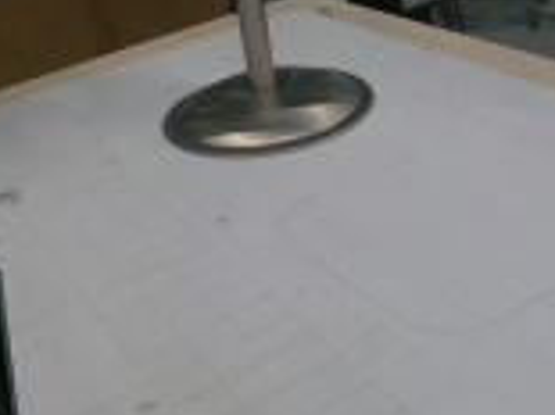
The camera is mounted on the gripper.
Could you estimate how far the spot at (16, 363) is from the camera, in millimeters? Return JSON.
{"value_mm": 345}
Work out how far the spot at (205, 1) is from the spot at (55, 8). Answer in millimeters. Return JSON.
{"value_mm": 424}
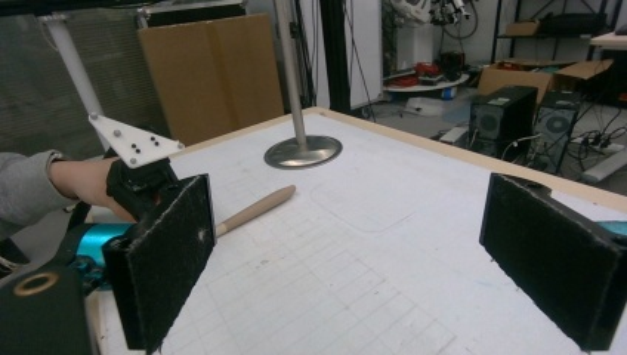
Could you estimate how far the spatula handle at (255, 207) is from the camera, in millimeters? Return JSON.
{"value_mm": 429}
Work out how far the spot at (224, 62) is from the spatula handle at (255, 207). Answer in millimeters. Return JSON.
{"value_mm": 1834}
